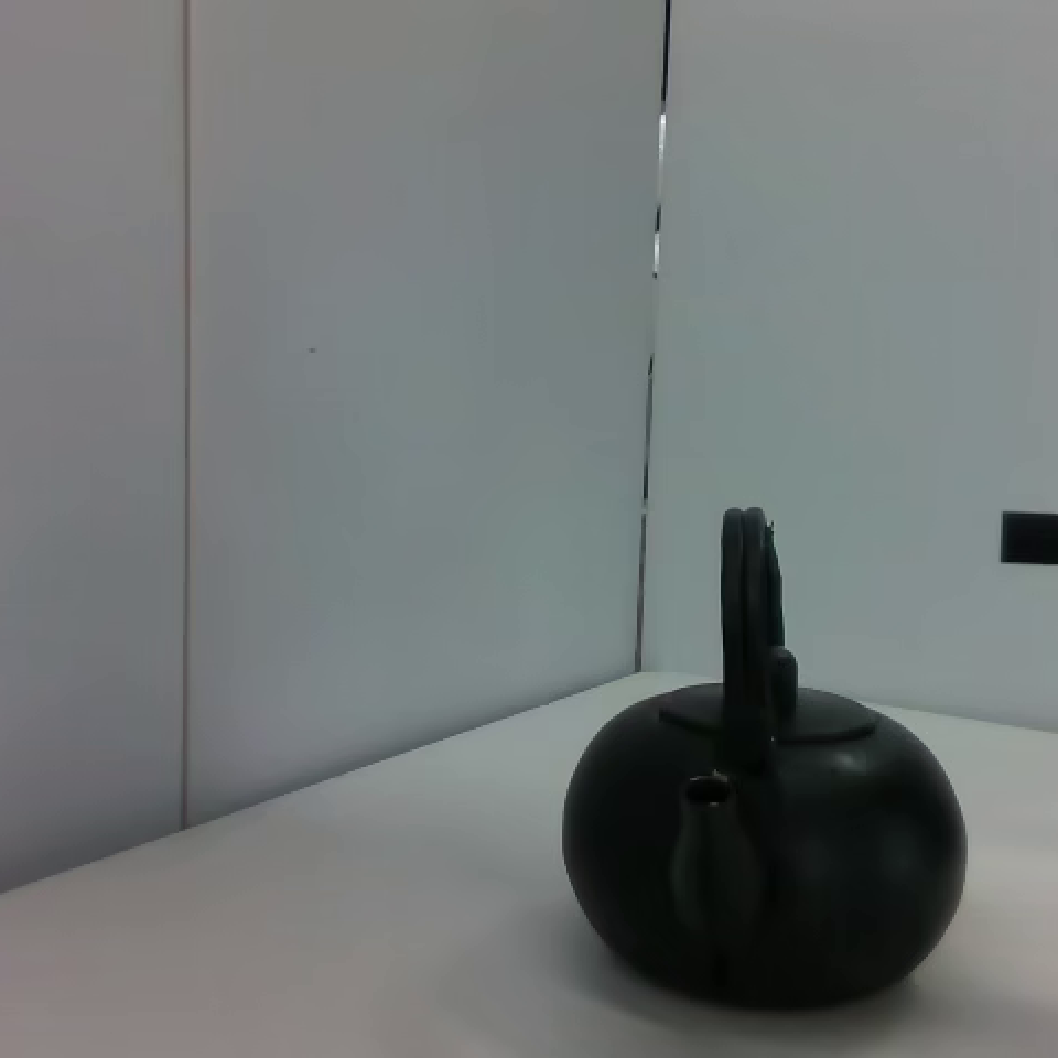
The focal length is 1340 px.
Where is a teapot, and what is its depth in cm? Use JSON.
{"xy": [765, 832], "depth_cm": 40.0}
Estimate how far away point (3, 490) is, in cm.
50.5
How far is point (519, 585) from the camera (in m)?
0.802
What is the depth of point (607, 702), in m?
0.844
